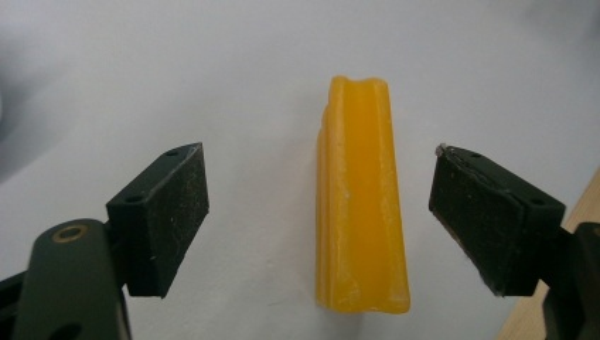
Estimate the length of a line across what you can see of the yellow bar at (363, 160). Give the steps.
Real span ~ 10.9 cm
Endpoints: (362, 310), (365, 79)
Apparent span = sqrt((365 - 362)**2 + (310 - 79)**2) = 231 px
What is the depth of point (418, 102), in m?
0.232
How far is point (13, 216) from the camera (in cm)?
18.7
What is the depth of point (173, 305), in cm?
17.1
